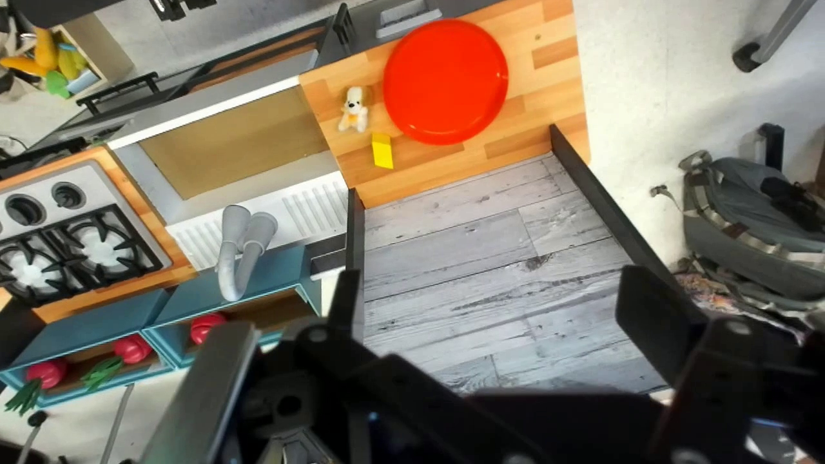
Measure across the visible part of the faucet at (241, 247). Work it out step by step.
Actual size ≈ 12.1 cm
Opposite edges: (227, 300), (251, 214)
Size in pixels = √((251 − 227)² + (300 − 214)²) = 89 px
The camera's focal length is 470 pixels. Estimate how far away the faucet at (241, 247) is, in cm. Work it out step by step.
Depth = focal length × actual size ÷ size in pixels = 470 × 12.1 ÷ 89 = 63.9 cm
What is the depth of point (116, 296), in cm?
85.4
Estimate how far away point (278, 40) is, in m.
1.05
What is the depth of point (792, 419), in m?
0.11
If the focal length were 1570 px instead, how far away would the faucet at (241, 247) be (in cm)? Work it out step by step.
Depth = focal length × actual size ÷ size in pixels = 1570 × 12.1 ÷ 89 = 213.4 cm
